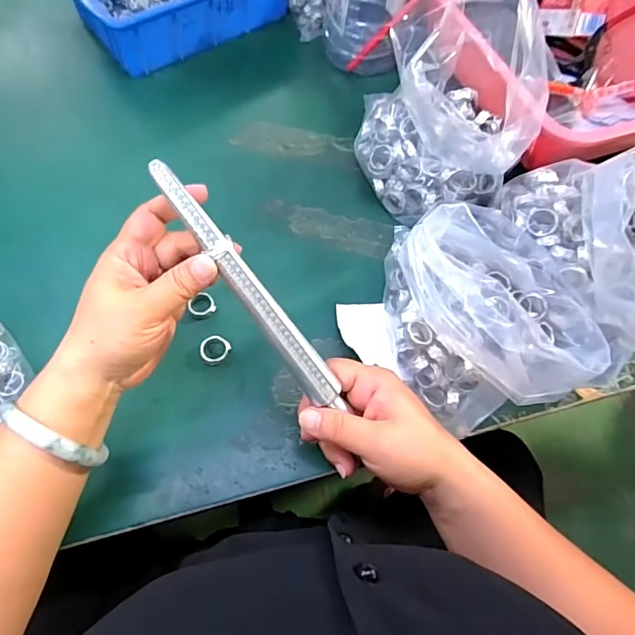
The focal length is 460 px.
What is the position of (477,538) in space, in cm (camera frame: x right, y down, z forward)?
(10.1, 14.0, 30.8)

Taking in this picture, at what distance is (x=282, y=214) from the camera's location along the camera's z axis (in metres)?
0.448

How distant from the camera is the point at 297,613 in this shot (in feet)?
0.674

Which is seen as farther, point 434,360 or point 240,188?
point 240,188

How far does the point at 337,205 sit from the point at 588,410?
35.88 inches

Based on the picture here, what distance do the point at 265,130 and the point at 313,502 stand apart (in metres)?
0.800

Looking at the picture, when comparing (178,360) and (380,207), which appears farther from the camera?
(380,207)

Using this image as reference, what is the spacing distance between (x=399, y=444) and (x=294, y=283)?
0.592 feet

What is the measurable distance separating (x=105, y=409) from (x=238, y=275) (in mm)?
114

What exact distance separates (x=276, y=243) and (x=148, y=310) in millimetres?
195

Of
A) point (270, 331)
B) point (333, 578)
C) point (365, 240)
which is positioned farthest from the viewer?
point (365, 240)

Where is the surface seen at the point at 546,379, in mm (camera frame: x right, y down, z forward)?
(152, 41, 324)

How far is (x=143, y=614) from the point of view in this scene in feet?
0.714

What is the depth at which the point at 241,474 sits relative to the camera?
1.123 ft

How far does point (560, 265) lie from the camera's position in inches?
15.00

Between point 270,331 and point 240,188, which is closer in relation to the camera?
point 270,331

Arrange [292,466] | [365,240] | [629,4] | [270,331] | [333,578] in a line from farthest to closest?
[629,4] → [365,240] → [292,466] → [270,331] → [333,578]

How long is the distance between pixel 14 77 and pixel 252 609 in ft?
1.946

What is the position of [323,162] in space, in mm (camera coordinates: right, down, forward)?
(5, -162, 476)

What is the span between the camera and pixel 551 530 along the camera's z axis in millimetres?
328

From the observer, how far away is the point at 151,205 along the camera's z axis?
0.280 meters

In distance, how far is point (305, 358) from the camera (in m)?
0.297

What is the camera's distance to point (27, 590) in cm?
25.5
